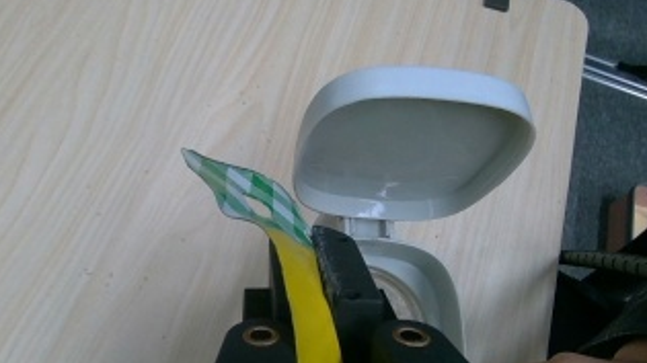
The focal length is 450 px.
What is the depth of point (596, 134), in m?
1.13
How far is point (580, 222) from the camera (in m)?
1.04
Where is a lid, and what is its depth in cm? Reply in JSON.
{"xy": [417, 134], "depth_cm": 14.7}
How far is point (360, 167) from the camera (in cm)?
16.8
